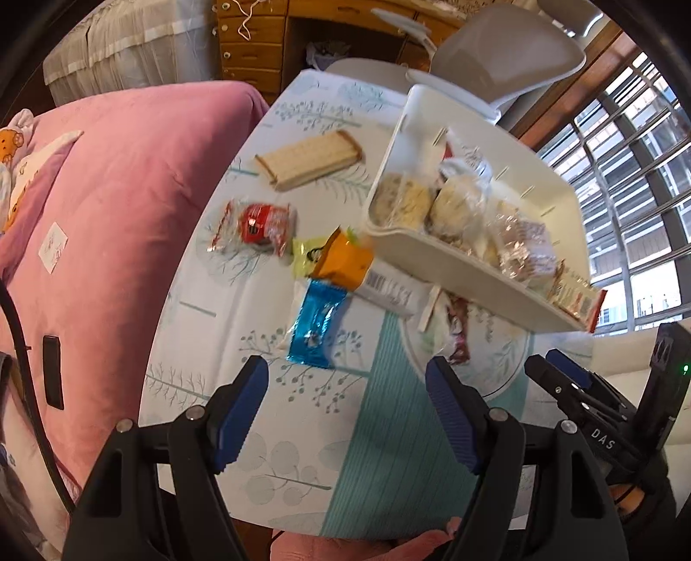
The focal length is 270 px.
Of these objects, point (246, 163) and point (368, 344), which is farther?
point (246, 163)

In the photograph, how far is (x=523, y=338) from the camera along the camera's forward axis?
30.1 cm

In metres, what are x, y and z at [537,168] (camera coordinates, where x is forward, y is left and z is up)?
(0.299, -0.299, 0.193)

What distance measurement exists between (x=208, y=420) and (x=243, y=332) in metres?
0.18

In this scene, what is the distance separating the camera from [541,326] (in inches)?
10.56

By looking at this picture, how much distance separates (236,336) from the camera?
23.9 cm

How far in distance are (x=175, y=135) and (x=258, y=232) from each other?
16.96 inches

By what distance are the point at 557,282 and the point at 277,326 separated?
0.34 metres

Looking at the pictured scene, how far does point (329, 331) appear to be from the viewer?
25.7 cm

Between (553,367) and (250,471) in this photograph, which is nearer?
(553,367)

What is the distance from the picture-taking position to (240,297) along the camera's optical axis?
0.815 feet

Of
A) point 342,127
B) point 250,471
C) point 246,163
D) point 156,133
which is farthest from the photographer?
point 156,133

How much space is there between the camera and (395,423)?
0.808 feet

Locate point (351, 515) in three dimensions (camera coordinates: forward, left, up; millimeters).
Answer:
(212, -8, -239)

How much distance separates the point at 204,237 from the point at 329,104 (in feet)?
0.91

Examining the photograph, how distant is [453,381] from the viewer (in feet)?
0.30

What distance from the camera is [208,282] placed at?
245 millimetres

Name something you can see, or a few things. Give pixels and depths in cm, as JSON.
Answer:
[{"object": "orange packet", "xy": [346, 261], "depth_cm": 24.3}, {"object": "blue foil packet", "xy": [318, 324], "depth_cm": 23.6}, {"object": "tablecloth", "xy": [302, 453], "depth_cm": 22.3}, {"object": "wafer block", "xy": [309, 160], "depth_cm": 28.6}, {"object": "red candy wrapper", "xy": [257, 227], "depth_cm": 23.6}]
